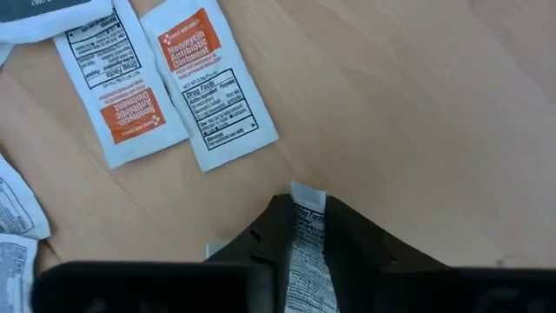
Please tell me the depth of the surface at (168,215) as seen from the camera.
10.8 centimetres.
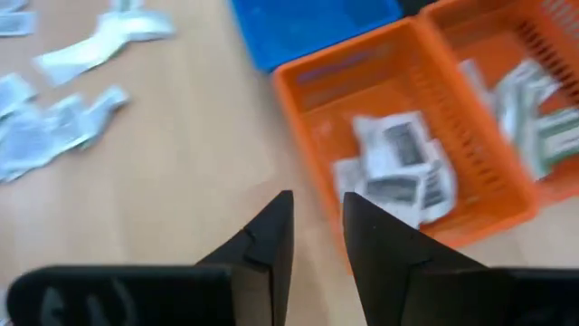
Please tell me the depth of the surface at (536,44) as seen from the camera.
24.7 centimetres.
